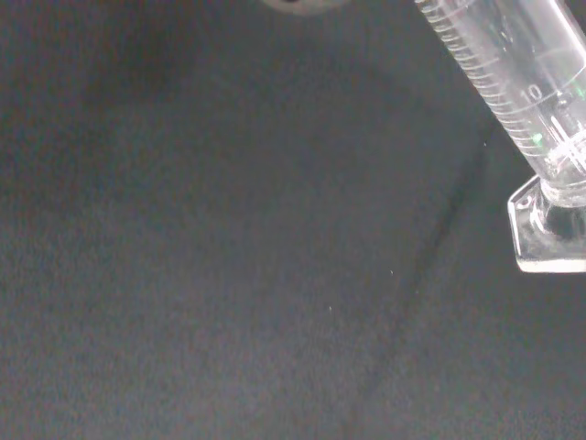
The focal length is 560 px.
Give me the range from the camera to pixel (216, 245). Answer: 295 mm
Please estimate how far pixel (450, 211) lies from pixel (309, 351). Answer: 111 mm
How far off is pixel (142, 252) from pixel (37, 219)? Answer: 52 mm
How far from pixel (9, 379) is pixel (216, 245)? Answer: 124 mm
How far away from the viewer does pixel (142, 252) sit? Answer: 289 mm
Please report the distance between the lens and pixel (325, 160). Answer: 298 mm
